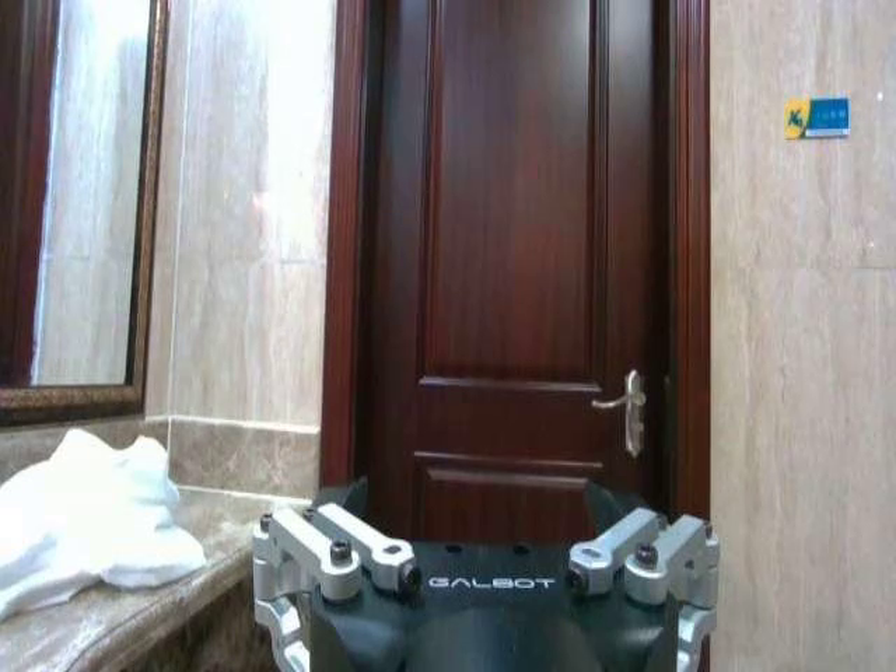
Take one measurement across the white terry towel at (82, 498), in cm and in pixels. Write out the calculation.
Actual size ≈ 20.5 cm
Endpoints: (68, 432), (100, 578)
Size in pixels = sqrt((100 - 68)^2 + (578 - 432)^2) = 149 px
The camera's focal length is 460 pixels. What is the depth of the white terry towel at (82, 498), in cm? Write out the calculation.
Depth = focal length * actual size / size in pixels = 460 * 20.5 / 149 = 63.3 cm
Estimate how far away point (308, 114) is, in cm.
108.2
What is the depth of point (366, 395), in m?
1.081
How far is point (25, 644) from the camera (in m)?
0.474
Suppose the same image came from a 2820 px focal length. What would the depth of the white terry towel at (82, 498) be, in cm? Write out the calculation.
Depth = focal length * actual size / size in pixels = 2820 * 20.5 / 149 = 388.0 cm
